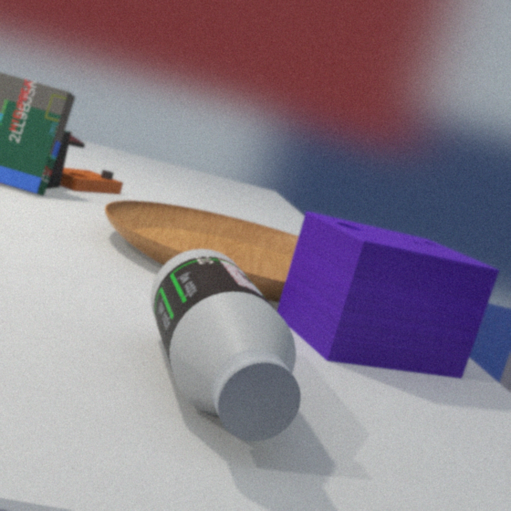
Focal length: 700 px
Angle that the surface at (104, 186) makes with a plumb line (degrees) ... 0°
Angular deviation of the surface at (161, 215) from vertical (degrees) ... 54°
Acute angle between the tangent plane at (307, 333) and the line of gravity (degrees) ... 0°
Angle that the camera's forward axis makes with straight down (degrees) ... 80°
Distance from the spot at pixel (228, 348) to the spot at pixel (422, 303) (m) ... 0.189 metres
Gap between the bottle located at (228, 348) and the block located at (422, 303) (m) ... 0.060 metres
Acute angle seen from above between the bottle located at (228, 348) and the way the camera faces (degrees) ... 18°
